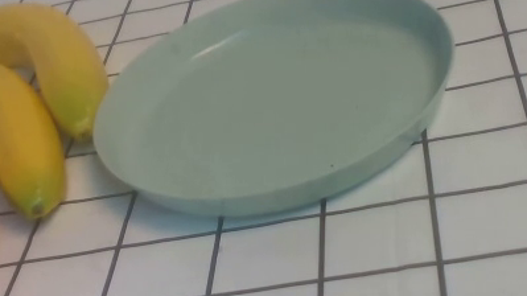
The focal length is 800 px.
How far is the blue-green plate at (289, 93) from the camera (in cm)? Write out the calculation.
Physical size ≈ 18.8 cm
Edges: (97, 151), (452, 52)
Size in pixels = √((452 - 97)² + (151 - 52)²) = 369 px
Depth = focal length × physical size / size in pixels = 800 × 18.8 / 369 = 40.8 cm
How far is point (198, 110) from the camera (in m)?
0.447
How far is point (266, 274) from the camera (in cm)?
34.5
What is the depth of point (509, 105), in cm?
40.2
